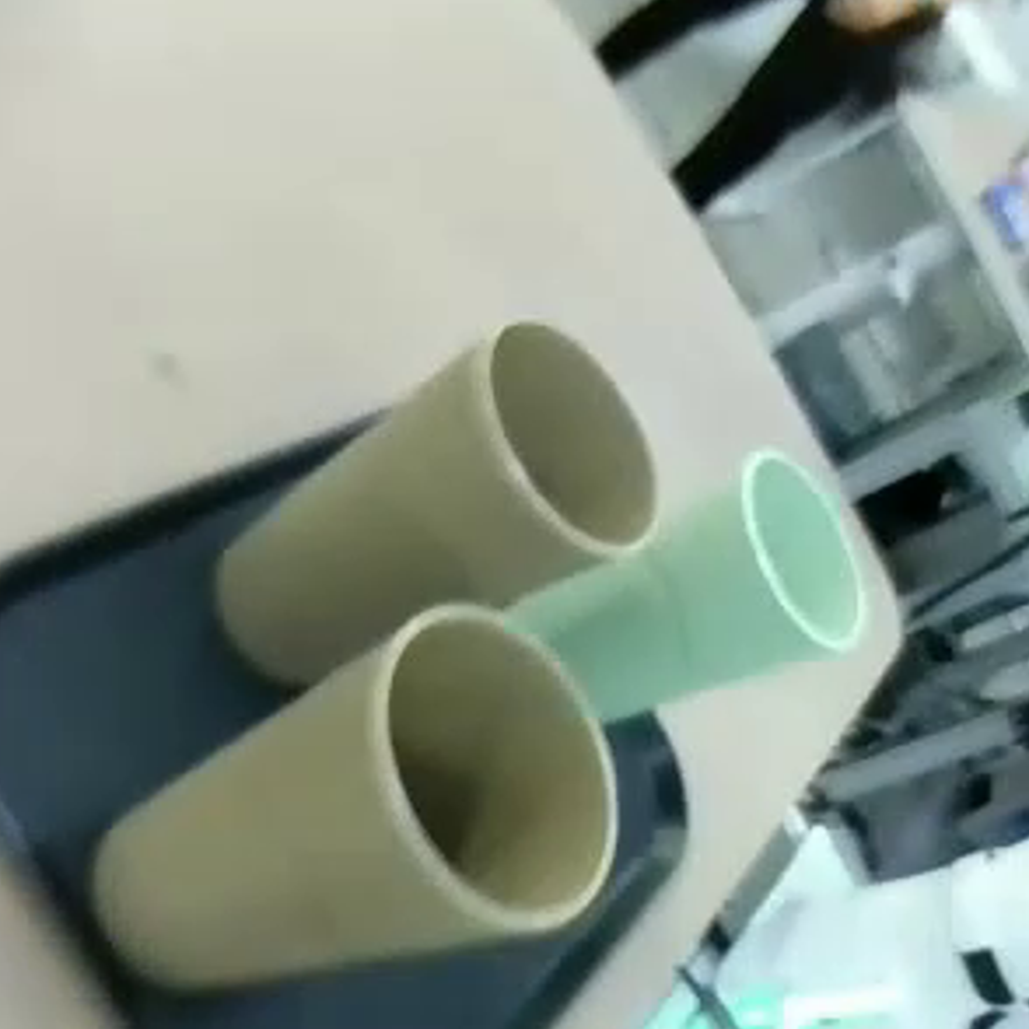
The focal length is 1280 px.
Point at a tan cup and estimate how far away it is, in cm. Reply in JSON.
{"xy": [502, 484], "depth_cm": 37.5}
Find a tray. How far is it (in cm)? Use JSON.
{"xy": [96, 680], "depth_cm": 42.0}
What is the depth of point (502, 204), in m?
0.738
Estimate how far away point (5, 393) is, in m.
0.429
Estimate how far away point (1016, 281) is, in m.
1.934
